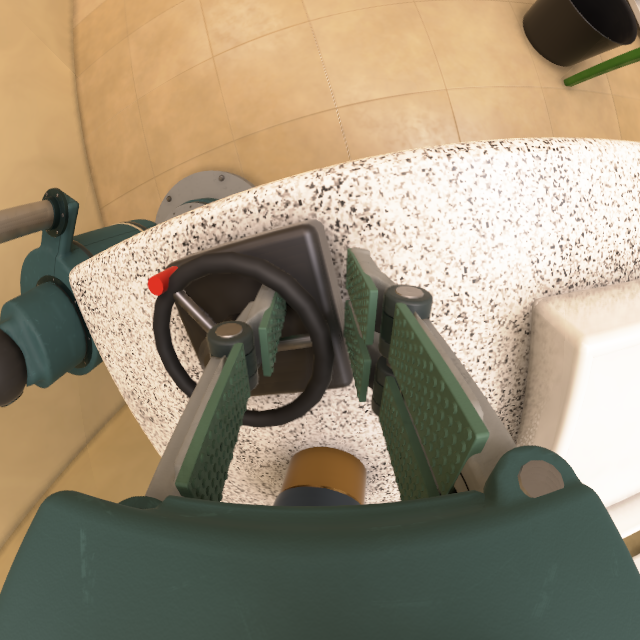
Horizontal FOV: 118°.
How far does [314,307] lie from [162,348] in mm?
108

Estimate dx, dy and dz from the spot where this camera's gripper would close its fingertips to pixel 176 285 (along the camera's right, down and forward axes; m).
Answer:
(-0.080, -0.014, -0.009)

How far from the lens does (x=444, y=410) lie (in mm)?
71

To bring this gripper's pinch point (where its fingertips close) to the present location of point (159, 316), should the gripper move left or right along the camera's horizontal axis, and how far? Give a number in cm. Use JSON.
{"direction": "left", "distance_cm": 9.8}

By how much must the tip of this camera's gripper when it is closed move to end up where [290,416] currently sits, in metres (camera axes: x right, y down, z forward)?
(-0.016, 0.067, 0.016)

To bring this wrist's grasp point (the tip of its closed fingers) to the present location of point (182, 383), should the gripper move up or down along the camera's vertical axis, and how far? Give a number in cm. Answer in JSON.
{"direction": "down", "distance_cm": 5.0}

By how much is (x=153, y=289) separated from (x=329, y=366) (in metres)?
0.112

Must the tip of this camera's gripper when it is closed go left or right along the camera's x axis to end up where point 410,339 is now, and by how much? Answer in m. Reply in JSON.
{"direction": "right", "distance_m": 0.031}

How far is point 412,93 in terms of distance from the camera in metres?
0.846

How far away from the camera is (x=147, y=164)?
1087mm

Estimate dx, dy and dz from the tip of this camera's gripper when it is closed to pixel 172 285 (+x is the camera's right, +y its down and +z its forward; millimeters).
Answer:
(-83, -14, -9)

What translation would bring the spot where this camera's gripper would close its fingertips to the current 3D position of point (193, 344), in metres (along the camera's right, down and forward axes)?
(-0.095, 0.025, 0.051)

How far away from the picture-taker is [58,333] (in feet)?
1.335

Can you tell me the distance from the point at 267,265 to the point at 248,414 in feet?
0.346

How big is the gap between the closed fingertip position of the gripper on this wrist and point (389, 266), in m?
0.075

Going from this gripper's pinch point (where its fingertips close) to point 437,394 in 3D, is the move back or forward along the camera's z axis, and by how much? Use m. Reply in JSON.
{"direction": "back", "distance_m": 0.101}

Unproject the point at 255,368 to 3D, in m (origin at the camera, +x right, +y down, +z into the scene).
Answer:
(-0.028, 0.021, 0.133)

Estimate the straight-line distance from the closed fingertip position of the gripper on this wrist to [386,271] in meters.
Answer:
0.073

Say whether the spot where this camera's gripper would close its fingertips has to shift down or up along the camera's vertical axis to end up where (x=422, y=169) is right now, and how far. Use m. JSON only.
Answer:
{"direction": "up", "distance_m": 0.096}

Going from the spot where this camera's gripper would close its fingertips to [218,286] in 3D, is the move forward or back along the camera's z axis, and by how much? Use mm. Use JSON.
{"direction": "forward", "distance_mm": 26}
